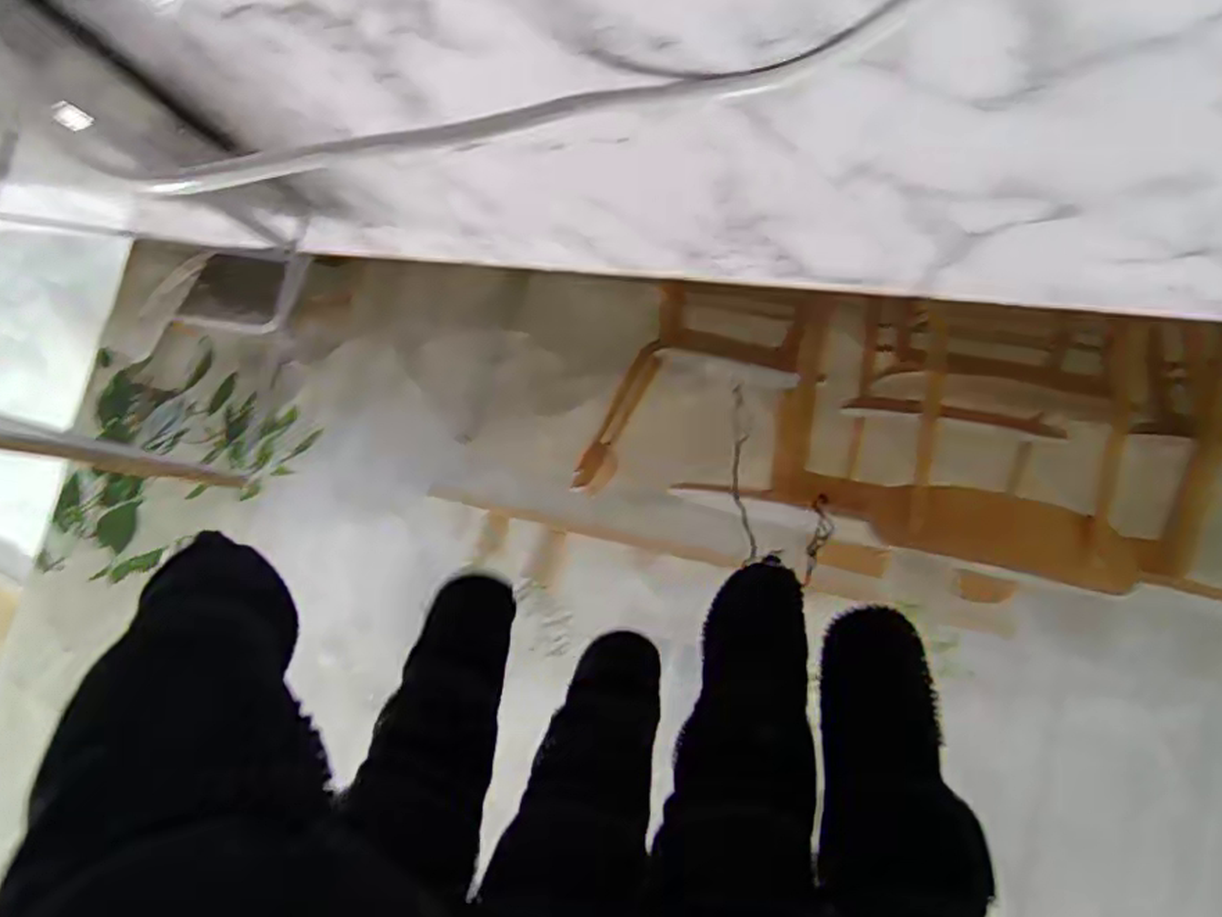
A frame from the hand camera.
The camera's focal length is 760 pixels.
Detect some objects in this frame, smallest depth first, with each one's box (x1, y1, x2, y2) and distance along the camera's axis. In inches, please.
1. wooden chair: [571, 282, 832, 494]; 25.7 in
2. green leafy plant: [36, 341, 322, 583]; 36.4 in

